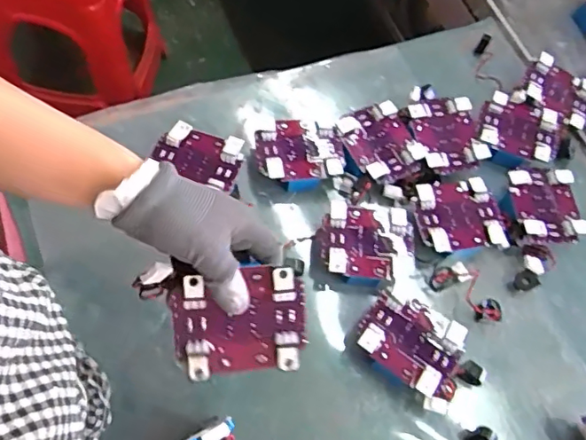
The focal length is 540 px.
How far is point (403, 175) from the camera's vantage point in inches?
24.80

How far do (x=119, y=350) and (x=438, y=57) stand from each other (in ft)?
1.83

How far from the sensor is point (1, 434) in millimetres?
244

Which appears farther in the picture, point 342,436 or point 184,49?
point 184,49

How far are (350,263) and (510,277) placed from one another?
199 mm

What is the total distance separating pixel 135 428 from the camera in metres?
0.50

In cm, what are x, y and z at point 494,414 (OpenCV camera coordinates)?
(20.8, 20.2, 55.5)

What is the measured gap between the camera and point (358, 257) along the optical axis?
0.58m

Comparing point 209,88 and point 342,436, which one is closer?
point 342,436

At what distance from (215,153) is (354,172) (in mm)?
161

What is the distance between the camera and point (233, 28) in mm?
1860

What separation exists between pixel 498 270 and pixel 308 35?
1.37 metres

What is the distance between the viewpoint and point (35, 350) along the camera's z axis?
301 millimetres

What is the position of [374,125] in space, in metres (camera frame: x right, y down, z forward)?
(0.099, -0.114, 0.648)

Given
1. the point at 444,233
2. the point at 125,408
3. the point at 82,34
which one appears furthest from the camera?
the point at 82,34

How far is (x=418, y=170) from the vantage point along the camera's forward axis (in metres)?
0.63

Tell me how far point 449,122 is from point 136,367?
455mm

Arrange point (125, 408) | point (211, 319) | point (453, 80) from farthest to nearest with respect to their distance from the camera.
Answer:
point (453, 80)
point (125, 408)
point (211, 319)

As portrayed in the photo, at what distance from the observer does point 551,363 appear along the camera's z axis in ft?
1.89

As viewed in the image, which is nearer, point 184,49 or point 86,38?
point 86,38

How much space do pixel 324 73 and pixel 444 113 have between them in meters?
0.17

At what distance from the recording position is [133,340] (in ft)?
1.76

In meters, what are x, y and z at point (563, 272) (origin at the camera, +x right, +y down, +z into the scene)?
(0.317, 0.062, 0.629)
